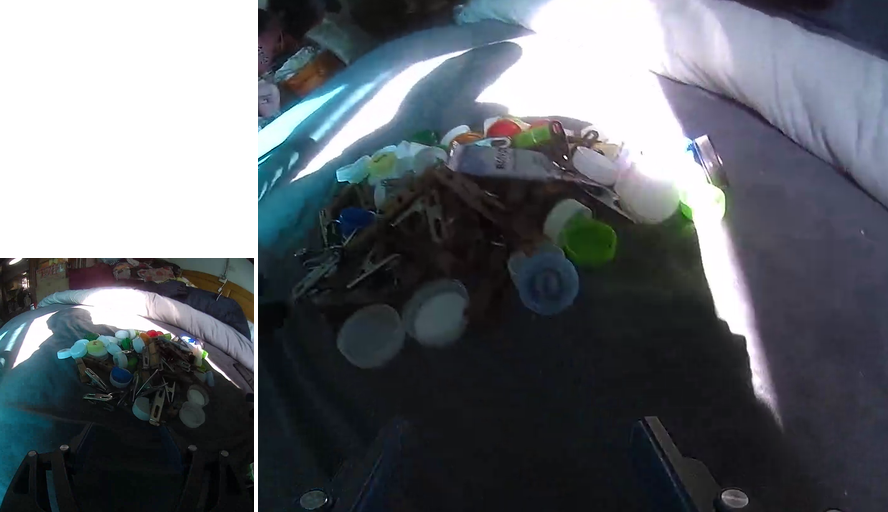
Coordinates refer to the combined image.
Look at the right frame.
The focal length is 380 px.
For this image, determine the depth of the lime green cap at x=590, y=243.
218 mm

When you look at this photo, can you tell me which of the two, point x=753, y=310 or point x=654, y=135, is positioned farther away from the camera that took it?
Point x=654, y=135

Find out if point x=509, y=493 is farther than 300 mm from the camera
No

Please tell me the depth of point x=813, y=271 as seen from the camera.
197 mm

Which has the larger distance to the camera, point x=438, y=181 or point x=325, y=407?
Point x=438, y=181

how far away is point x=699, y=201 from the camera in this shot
234 mm

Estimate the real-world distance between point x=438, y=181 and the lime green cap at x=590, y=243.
112 mm

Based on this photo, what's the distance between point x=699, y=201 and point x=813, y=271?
84 mm

